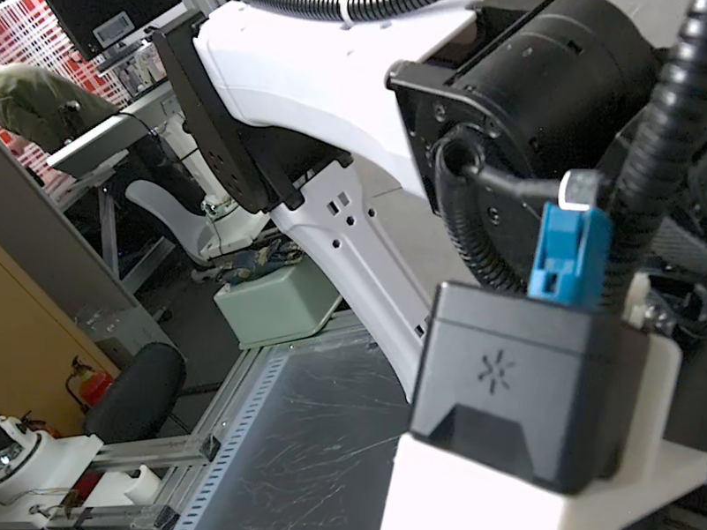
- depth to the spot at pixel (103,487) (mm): 926
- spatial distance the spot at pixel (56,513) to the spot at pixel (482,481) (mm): 962
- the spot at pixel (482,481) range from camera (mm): 86
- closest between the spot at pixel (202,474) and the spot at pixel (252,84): spot at pixel (252,84)
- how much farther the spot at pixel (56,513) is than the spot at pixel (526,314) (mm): 797
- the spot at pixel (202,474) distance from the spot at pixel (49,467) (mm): 265
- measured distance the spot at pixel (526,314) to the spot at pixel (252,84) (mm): 268
